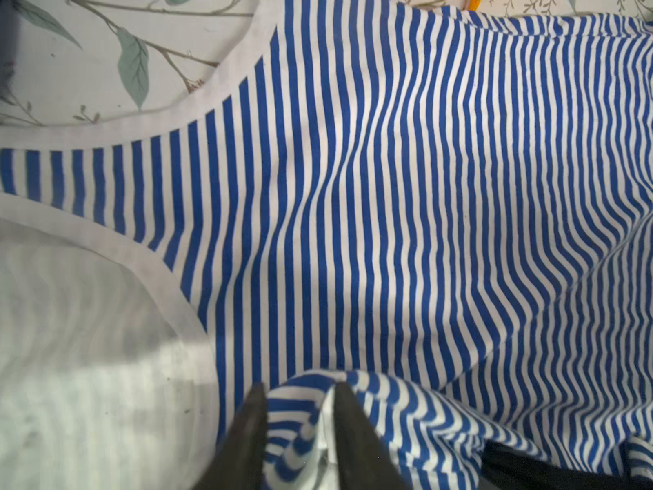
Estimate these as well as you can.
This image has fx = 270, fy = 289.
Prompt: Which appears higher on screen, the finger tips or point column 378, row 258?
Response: point column 378, row 258

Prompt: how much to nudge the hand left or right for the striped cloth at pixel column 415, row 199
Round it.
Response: 6 cm right

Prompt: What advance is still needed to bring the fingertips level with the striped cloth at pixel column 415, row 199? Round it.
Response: 10 cm

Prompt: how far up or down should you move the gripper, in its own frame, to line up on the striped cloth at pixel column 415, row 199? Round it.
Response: 3 cm up

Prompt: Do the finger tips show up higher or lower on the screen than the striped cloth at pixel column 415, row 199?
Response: lower

